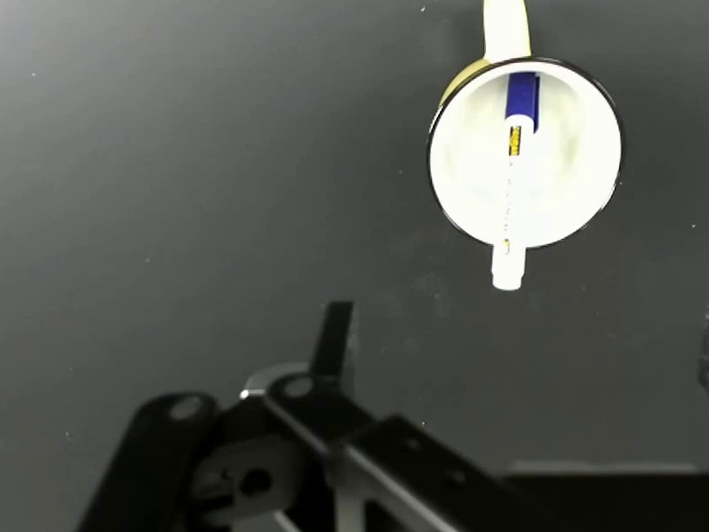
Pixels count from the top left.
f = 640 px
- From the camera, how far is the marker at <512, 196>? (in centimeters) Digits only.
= 31.4
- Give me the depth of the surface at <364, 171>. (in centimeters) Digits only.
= 40.4
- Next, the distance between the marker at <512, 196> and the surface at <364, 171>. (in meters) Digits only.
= 0.117
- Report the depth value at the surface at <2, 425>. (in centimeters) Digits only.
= 51.4
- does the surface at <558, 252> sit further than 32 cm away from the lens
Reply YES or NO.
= YES
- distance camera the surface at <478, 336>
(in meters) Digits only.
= 0.441
